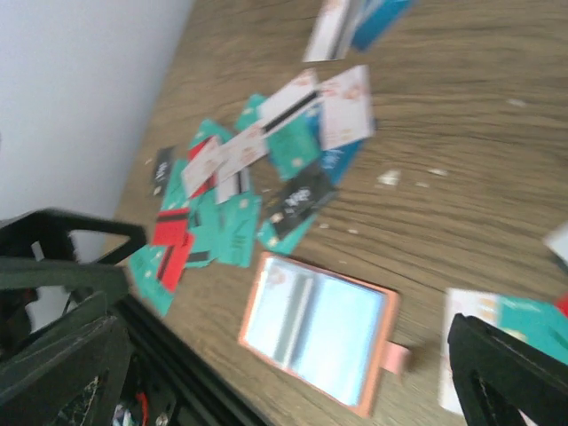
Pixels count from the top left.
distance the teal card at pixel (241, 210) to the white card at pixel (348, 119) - 17 cm
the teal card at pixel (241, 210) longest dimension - 9 cm
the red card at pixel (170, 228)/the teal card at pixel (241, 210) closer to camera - the teal card
